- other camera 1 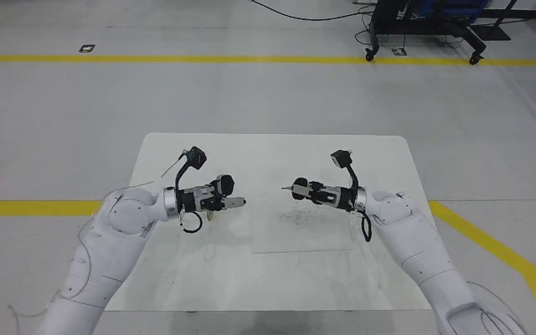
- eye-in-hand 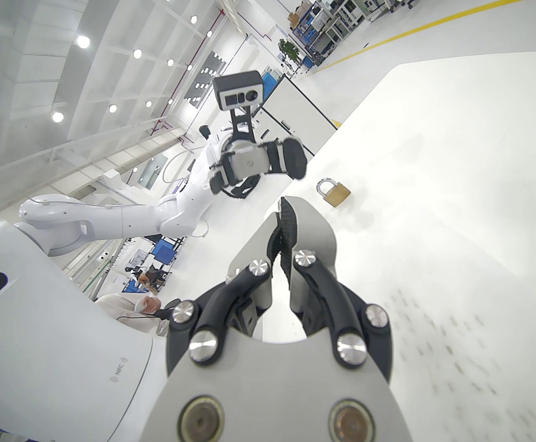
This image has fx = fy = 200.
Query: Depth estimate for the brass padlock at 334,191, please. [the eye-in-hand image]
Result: roughly 0.38 m
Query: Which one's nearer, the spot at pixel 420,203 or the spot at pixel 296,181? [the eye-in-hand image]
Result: the spot at pixel 420,203
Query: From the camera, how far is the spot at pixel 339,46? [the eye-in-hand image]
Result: roughly 5.13 m
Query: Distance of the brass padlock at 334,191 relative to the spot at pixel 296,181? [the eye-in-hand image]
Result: roughly 0.27 m
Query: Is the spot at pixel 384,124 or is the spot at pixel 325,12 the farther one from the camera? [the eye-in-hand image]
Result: the spot at pixel 325,12
